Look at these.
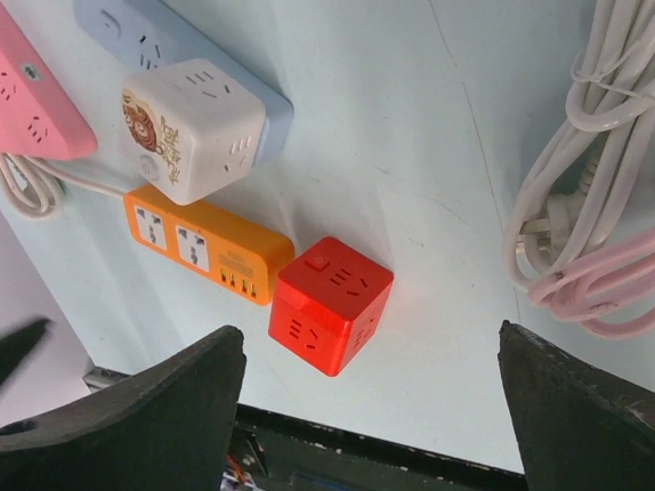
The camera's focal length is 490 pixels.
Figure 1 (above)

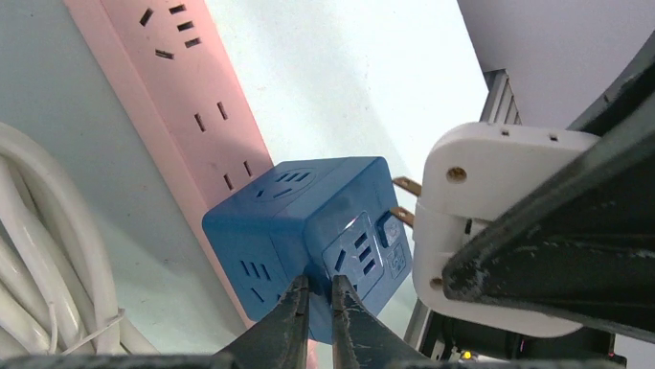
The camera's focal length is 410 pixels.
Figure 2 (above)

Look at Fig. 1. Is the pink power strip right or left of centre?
left
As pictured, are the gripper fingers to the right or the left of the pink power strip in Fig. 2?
right
